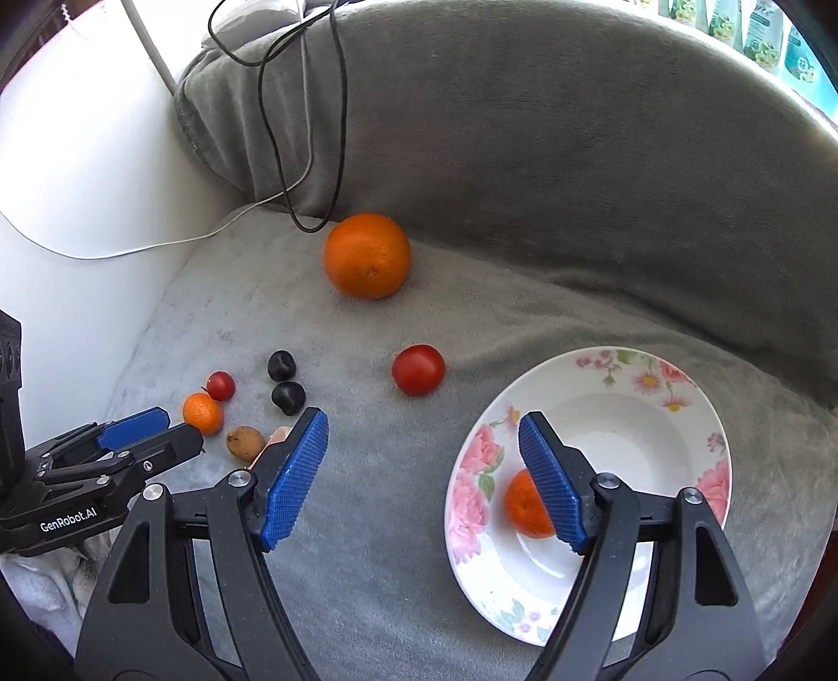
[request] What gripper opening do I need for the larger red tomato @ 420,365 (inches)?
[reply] Probably around 1.3 inches.
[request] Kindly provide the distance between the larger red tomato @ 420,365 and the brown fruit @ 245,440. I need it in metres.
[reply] Straight line: 0.137 metres.
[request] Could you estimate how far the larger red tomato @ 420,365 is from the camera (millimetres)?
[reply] About 194 millimetres.
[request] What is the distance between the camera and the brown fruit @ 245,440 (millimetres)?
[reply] 196 millimetres from the camera.
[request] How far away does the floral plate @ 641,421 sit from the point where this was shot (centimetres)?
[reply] 16.1 centimetres from the camera.
